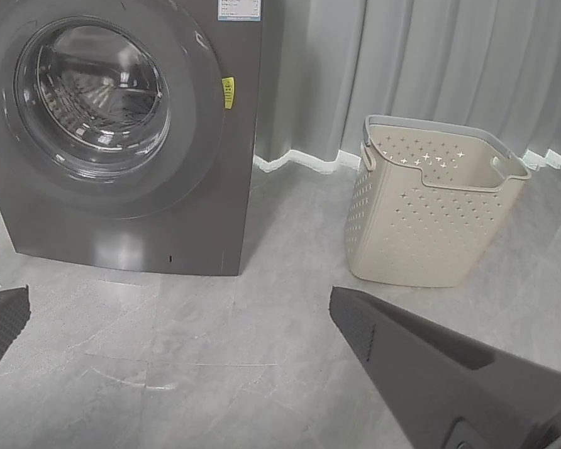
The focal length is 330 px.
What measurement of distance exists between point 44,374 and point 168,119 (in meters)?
0.568

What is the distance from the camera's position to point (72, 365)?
1.875ft

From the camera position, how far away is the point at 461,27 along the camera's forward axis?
102.6 centimetres

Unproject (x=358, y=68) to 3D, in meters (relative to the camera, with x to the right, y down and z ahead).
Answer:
(0.299, -0.525, 1.090)

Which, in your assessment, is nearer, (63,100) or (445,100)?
(63,100)

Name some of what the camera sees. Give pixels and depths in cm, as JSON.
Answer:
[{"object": "basket", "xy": [430, 197], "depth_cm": 71.3}, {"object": "machine", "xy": [109, 73], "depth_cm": 51.2}]

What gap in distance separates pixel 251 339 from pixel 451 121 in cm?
111.2

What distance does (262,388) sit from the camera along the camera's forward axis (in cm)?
64.5

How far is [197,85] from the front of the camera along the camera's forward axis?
492mm

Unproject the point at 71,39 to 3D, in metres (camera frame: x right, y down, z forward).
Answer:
(-0.352, -0.312, 0.420)

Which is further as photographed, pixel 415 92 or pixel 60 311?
pixel 415 92

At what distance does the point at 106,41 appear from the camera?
45.2 centimetres

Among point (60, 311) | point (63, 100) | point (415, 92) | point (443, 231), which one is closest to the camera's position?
point (63, 100)

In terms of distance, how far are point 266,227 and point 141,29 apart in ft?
2.242

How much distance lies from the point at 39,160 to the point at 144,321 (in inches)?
16.49

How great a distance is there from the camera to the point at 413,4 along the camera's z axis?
96.7cm

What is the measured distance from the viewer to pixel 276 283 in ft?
2.786

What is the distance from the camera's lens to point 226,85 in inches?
19.53
